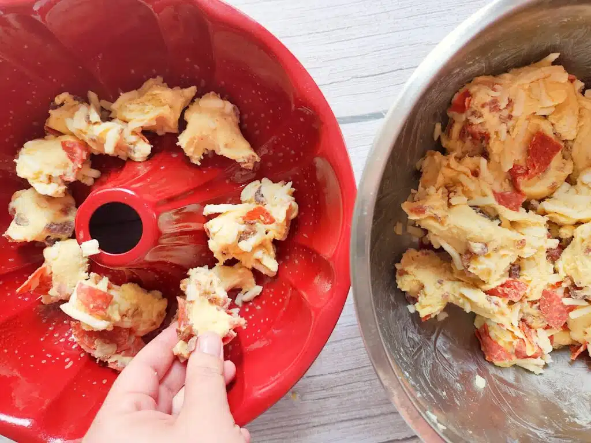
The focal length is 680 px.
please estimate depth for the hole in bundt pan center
~37.1 centimeters
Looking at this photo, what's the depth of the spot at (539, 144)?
~32.9 centimeters
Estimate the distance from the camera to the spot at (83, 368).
~35.1 centimeters
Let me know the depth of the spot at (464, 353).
~34.4 centimeters
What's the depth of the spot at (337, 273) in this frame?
~31.8 centimeters
